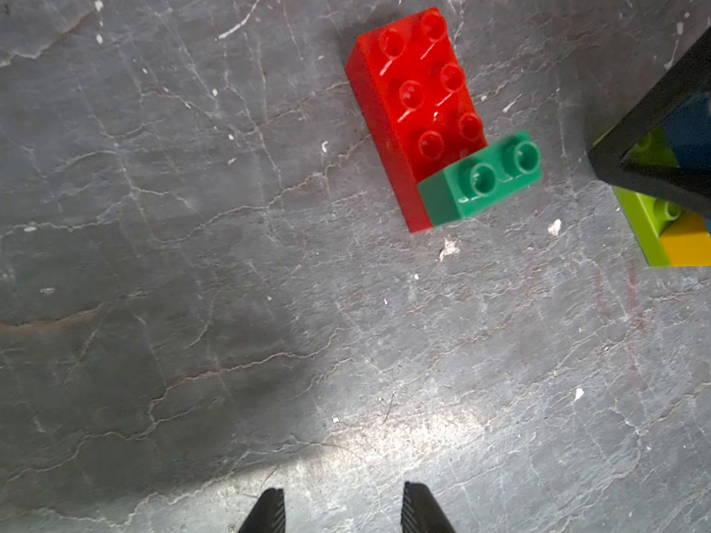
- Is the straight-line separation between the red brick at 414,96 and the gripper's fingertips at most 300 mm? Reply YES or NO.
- YES.
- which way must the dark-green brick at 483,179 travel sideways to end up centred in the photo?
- Left.
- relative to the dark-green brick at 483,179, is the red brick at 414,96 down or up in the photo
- Up.
